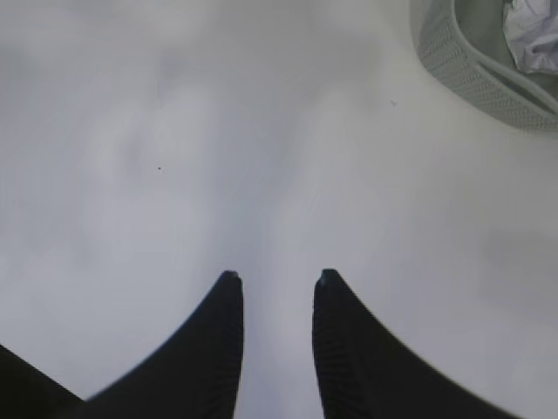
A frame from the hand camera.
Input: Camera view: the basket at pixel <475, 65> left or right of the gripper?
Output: Right.
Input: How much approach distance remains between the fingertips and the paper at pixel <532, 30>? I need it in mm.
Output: Around 249 mm.
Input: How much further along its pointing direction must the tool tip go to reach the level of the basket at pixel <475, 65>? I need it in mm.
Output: Around 177 mm.
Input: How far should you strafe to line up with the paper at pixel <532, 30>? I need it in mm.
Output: Right: 202 mm.
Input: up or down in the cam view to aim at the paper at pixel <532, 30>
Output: Up.
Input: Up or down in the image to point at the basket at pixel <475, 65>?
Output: Up.
